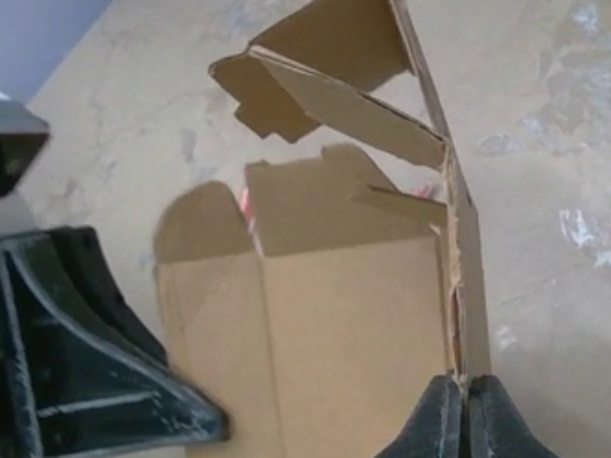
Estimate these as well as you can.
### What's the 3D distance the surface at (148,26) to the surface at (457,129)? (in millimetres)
Approx. 409 millimetres

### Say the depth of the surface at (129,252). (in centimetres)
Approx. 61.3 centimetres

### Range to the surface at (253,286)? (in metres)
Approx. 0.330 metres

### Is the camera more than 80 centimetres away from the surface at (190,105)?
Nope

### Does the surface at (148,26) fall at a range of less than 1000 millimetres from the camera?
Yep

